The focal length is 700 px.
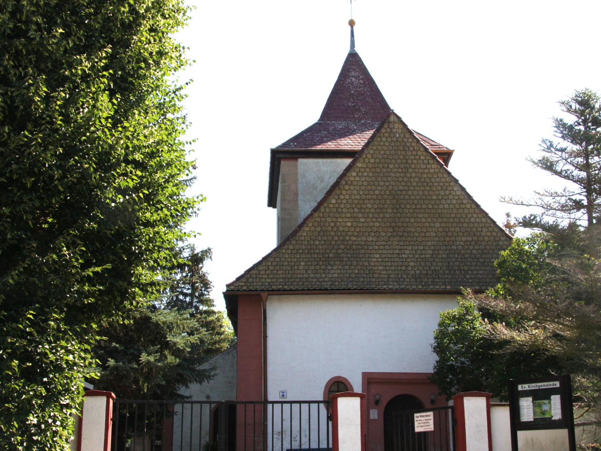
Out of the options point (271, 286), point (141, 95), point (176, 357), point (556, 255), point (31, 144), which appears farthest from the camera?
point (176, 357)

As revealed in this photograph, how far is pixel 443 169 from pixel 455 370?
605 cm

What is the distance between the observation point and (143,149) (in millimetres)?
9134

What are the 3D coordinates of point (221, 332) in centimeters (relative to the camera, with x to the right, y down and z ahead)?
(-478, 642, 4182)

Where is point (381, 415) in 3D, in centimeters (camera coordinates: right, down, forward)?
(187, 437, 1605)

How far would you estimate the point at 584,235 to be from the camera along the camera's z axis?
33.6 ft

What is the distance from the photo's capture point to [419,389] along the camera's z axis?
16.1 m

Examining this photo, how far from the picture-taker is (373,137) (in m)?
18.7

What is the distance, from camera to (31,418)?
771 cm

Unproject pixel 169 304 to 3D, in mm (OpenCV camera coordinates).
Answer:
(-4825, 2899, 25526)

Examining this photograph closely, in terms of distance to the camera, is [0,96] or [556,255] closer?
[0,96]

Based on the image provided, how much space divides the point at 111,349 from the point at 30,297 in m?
12.6

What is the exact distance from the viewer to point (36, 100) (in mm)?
7885

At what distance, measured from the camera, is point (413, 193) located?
18.1m

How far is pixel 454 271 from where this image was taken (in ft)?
55.2

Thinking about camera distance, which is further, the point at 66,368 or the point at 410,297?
the point at 410,297

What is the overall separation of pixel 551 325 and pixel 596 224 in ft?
5.49

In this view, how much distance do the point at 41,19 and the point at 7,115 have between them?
48.9 inches

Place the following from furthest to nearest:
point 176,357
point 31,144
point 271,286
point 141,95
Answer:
point 176,357
point 271,286
point 141,95
point 31,144

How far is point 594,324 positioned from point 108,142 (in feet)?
23.2

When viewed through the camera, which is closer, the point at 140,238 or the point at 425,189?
the point at 140,238

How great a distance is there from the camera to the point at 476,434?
9872 mm

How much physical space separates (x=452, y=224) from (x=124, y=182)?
36.0ft
